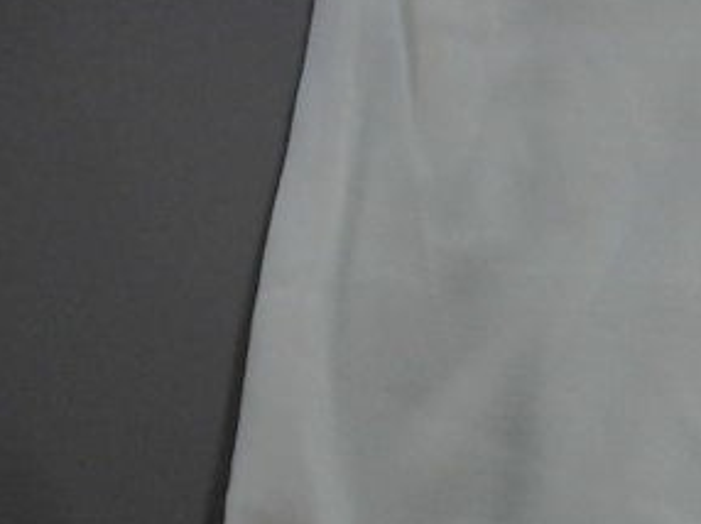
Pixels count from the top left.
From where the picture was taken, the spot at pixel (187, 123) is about 17 centimeters away.
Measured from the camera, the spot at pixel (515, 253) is 17 centimeters away.
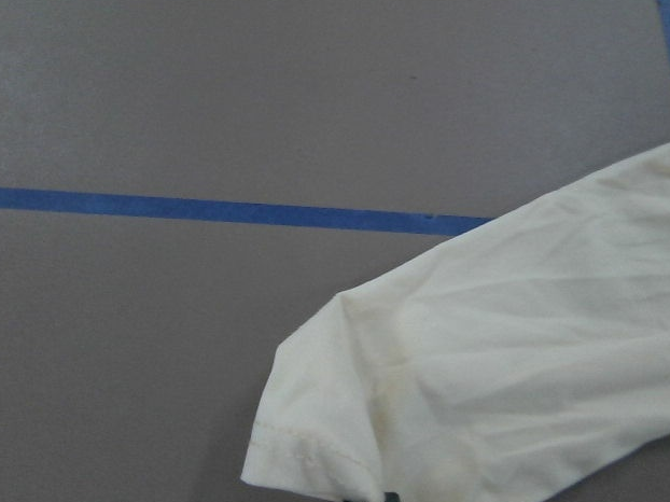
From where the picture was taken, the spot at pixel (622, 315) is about 21 centimeters away.
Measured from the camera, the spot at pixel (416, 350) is 20 centimeters away.
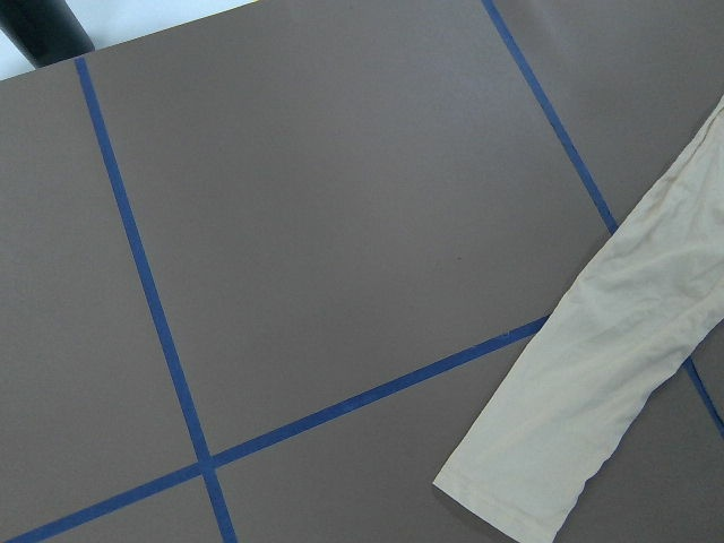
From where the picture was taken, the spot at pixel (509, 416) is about 42 centimeters away.
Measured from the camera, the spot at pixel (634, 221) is 47 centimeters away.
